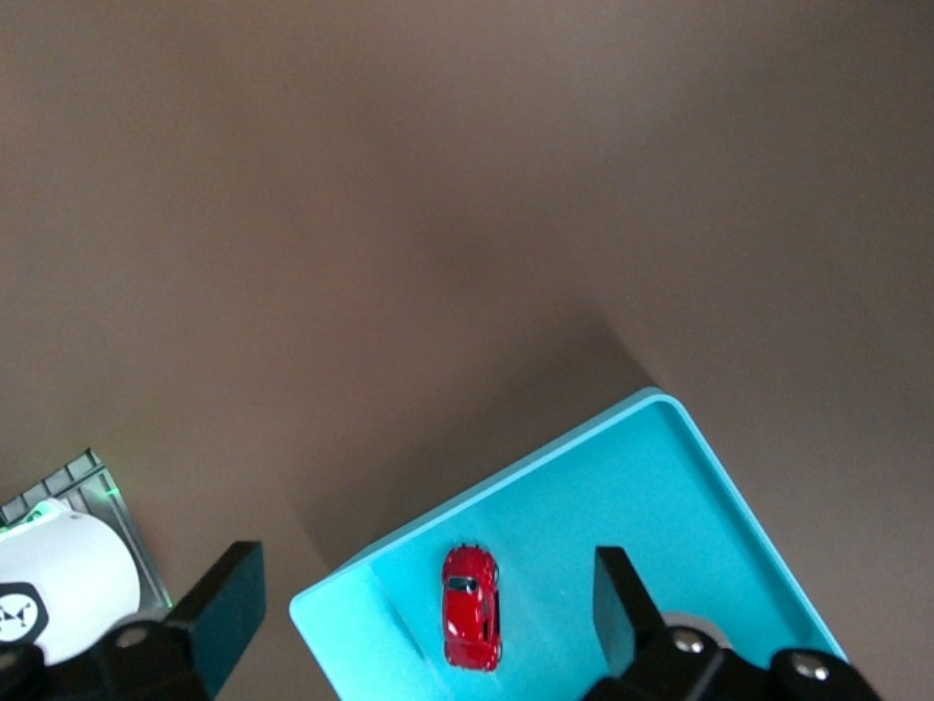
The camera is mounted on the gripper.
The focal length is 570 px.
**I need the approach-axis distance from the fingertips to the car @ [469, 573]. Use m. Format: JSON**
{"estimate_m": 0.211}

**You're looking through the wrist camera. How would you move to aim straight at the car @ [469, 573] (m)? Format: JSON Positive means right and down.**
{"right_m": 0.012, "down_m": 0.117}

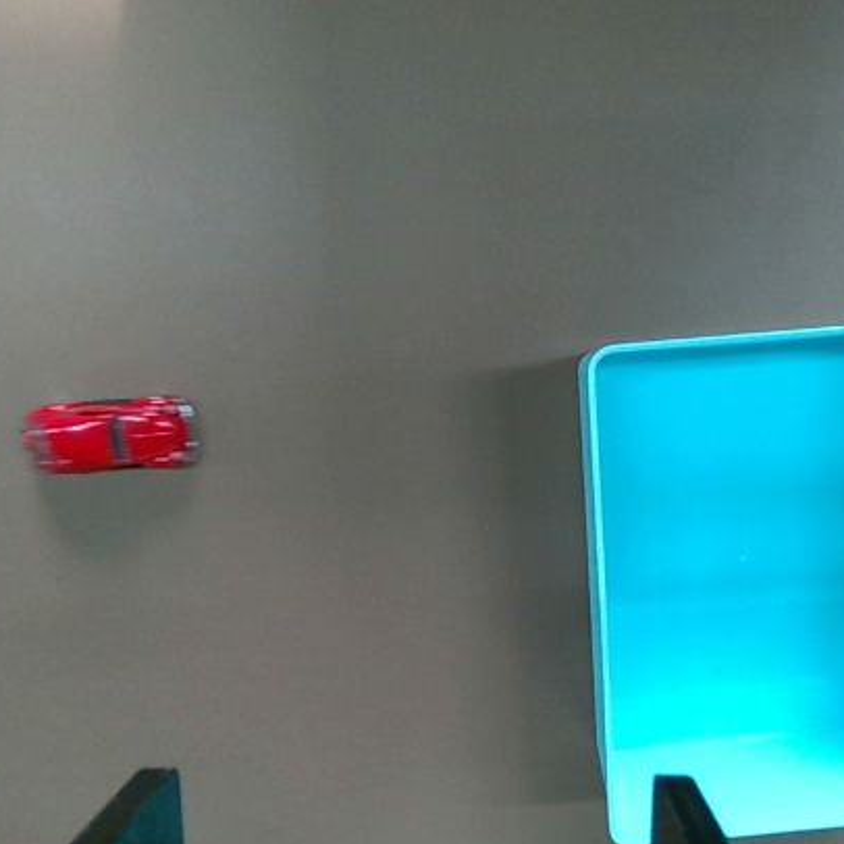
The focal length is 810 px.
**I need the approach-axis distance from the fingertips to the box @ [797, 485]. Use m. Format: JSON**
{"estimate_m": 0.359}

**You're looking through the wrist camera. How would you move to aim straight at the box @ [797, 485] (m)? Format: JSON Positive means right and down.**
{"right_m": 0.221, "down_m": -0.028}

